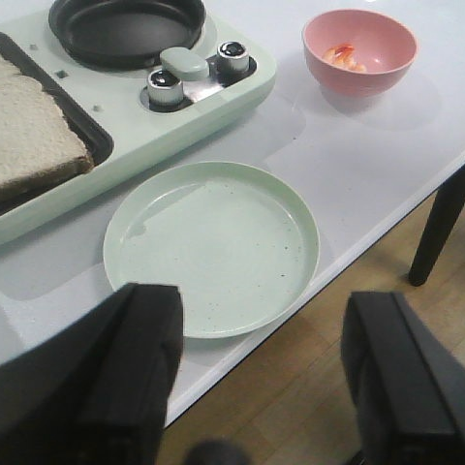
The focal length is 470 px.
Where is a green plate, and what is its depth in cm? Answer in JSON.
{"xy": [219, 230], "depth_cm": 44.1}
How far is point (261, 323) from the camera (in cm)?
38.0
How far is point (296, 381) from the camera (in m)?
1.149
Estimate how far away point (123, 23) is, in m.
0.559
